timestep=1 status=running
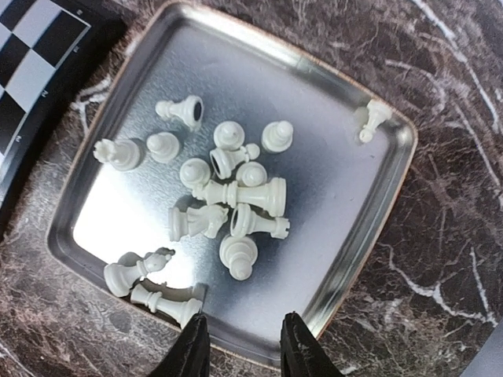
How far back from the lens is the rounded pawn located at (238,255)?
0.135m
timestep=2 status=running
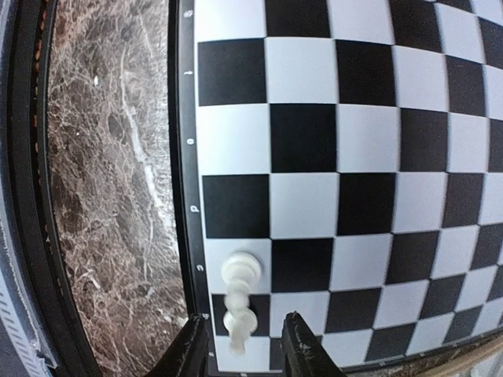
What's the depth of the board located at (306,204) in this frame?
0.122m
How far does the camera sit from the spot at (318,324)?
0.135m
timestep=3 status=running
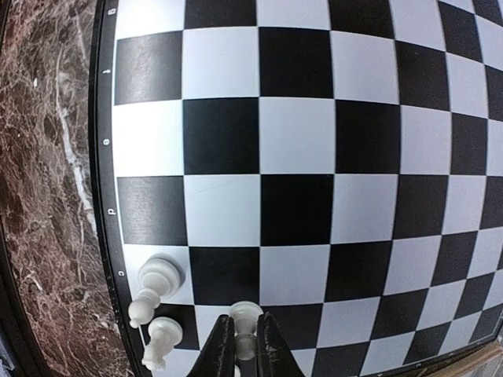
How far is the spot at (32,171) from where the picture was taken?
0.127m
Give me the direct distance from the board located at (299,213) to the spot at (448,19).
0.133m
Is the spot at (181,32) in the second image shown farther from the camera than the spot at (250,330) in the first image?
No
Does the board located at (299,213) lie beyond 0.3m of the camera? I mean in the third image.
No
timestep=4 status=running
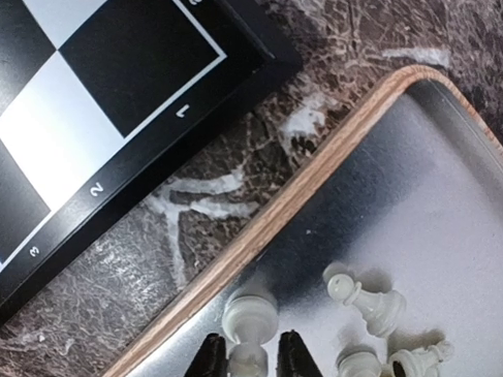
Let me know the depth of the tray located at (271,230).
0.091m
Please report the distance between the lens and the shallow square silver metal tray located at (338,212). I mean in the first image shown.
0.147m
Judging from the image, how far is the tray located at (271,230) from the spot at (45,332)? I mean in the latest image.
0.105m
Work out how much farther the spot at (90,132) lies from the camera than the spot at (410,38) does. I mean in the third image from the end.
0.037m
